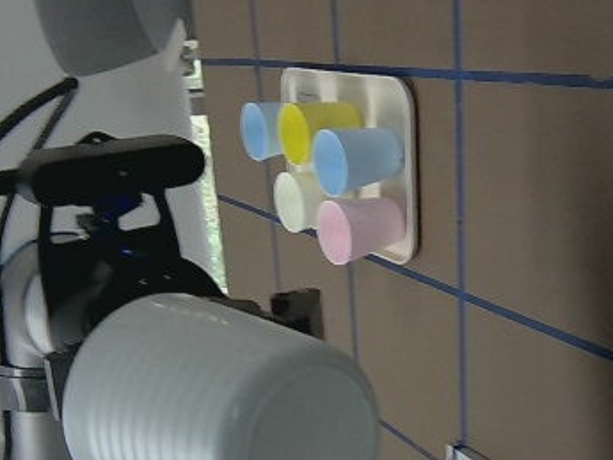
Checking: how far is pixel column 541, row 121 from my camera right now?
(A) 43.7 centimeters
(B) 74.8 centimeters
(B)
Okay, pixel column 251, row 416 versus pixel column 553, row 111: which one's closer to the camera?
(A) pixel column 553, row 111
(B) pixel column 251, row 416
(B)
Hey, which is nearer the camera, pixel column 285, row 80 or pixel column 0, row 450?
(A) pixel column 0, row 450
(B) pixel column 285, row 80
(A)
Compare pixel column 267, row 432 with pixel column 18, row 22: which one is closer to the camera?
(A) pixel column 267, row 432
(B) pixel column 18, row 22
(A)
